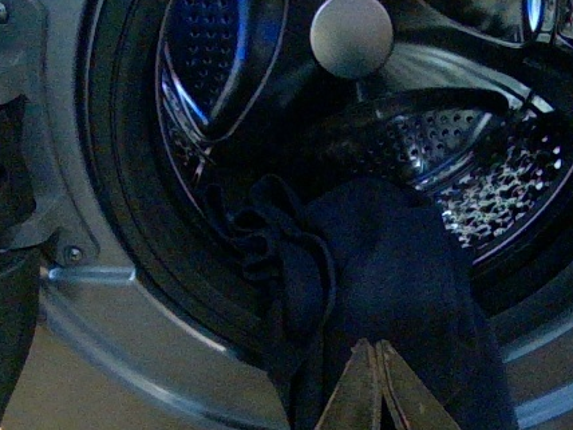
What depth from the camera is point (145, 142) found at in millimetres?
342

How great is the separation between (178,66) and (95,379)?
0.458 m

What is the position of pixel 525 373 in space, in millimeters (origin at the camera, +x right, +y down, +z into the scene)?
(188, 124, 403)

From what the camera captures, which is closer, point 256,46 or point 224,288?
point 224,288

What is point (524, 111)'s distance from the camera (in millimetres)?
736

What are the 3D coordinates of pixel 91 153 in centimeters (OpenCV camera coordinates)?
(-11.4, -3.6, 32.2)

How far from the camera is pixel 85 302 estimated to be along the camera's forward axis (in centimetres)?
36.9

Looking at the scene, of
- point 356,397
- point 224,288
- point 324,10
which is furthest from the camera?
point 324,10

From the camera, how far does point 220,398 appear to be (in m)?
0.414

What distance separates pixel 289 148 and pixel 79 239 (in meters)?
0.463

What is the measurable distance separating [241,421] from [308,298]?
0.125 metres

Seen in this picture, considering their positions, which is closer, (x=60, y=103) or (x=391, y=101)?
(x=60, y=103)

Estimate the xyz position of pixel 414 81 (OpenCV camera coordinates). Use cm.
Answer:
(17.6, -18.3, 73.9)

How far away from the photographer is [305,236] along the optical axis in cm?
42.2

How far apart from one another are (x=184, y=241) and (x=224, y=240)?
5.4cm

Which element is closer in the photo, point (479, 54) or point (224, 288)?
point (224, 288)

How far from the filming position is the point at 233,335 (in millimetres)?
394

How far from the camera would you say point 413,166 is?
0.789m

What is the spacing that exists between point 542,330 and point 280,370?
0.658 ft

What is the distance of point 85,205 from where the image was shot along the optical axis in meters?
0.338

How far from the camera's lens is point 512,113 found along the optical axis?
74.7 cm

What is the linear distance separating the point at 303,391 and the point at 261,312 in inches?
2.73

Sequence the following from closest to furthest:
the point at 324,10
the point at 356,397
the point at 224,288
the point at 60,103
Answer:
the point at 356,397, the point at 60,103, the point at 224,288, the point at 324,10
